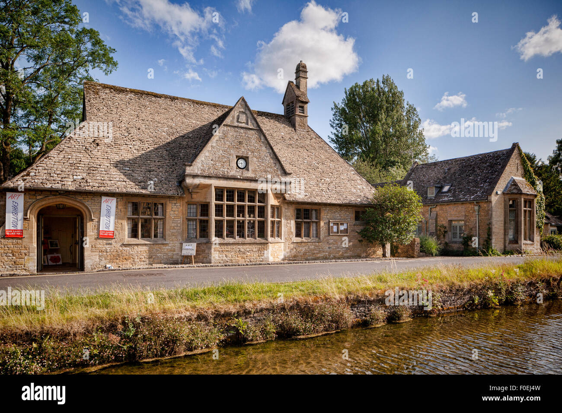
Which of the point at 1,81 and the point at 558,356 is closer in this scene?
the point at 558,356

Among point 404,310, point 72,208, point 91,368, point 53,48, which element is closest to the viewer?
point 91,368

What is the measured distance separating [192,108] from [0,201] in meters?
11.5

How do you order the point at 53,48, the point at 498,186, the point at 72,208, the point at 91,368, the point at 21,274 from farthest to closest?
the point at 498,186, the point at 53,48, the point at 72,208, the point at 21,274, the point at 91,368

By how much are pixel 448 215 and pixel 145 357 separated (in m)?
26.5

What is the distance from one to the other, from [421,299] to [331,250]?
9.79 m

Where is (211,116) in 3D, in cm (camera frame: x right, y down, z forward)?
(-444, -574, 2261)

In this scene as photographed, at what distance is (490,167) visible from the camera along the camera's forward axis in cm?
2791

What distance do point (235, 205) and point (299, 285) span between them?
331 inches

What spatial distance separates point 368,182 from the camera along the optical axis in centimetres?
2403

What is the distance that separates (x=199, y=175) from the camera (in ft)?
56.0

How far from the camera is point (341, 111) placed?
4872 cm

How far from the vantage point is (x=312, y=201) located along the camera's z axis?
20250mm

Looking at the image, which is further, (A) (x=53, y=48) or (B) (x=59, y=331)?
(A) (x=53, y=48)

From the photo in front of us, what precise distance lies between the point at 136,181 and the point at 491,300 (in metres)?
15.7

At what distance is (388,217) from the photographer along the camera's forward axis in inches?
837

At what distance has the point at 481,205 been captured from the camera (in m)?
26.4

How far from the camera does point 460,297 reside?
12.5 m

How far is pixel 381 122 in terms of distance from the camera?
44.8 metres

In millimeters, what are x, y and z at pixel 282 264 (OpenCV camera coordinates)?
(97, 2909, 17688)

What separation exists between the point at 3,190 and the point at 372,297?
14902 millimetres

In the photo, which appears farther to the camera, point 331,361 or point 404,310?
point 404,310

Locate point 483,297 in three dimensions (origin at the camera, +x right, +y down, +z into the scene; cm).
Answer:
(736, 330, 1288)
